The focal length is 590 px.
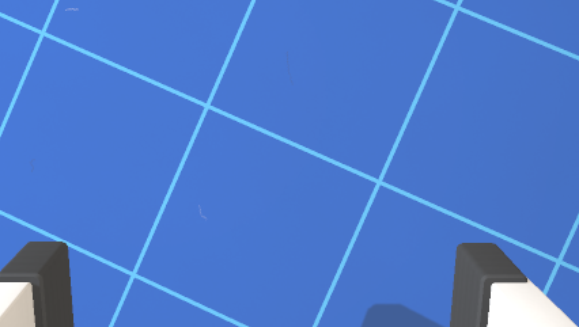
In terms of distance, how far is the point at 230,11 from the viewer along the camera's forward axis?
0.174 m

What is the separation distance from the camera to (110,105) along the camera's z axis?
0.583 feet

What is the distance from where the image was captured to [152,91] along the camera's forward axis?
0.177 metres

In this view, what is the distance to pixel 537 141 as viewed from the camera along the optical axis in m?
0.172

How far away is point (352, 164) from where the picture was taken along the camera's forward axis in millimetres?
175
